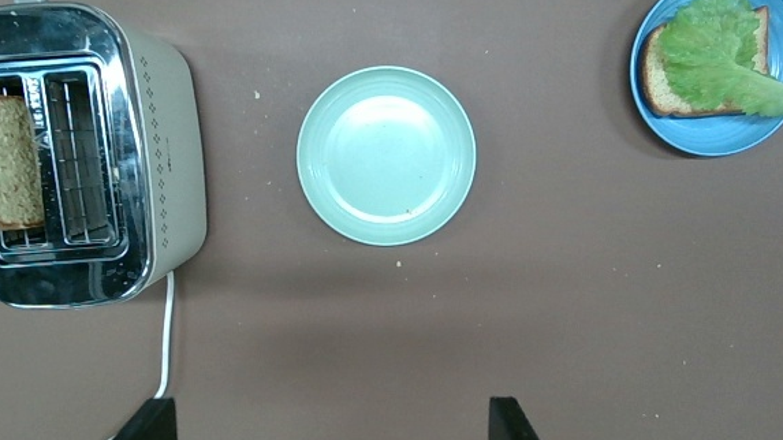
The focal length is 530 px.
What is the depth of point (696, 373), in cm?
64.9
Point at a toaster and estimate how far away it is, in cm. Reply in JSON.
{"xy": [107, 89], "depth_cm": 41.8}
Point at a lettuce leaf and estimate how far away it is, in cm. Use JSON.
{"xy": [708, 44], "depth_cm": 55.7}
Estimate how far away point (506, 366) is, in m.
0.644
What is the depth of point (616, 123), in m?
0.608
